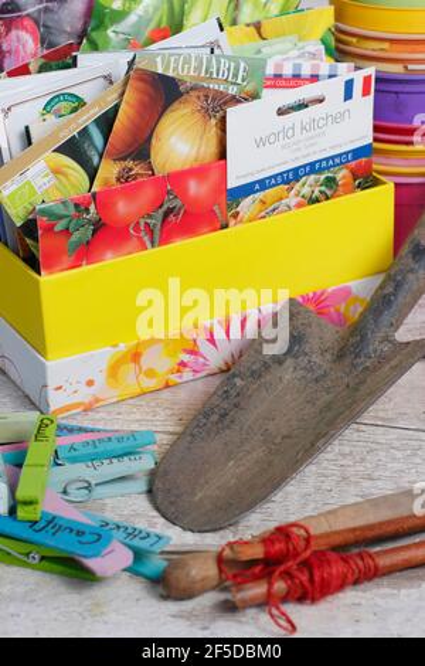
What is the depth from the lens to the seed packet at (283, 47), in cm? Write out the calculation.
Opposite edges: (230, 47), (325, 50)
Physical span across the line of sight ≈ 7.2 cm
Span in pixels = √((325 - 230)² + (50 - 47)²) = 95 px
Focal length ≈ 1740 px
Distance from the camera = focal length · physical span / span in pixels = 1740 · 7.2 / 95 = 131.9 cm
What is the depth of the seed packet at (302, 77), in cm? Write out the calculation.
Opposite edges: (263, 84), (353, 65)
Physical span across the line of sight ≈ 6.8 cm
Span in pixels = √((353 - 263)² + (84 - 65)²) = 92 px
Distance from the camera = focal length · physical span / span in pixels = 1740 · 6.8 / 92 = 128.6 cm
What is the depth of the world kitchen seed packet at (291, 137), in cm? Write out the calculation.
Opposite edges: (372, 68), (230, 225)
Physical span across the line of sight ≈ 15.3 cm
Span in pixels = √((372 - 230)² + (225 - 68)²) = 212 px
Distance from the camera = focal length · physical span / span in pixels = 1740 · 15.3 / 212 = 125.6 cm
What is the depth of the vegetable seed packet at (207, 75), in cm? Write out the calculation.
Opposite edges: (134, 62), (263, 80)
Physical span across the line of sight ≈ 9.4 cm
Span in pixels = √((263 - 134)² + (80 - 62)²) = 130 px
Distance from the camera = focal length · physical span / span in pixels = 1740 · 9.4 / 130 = 125.8 cm
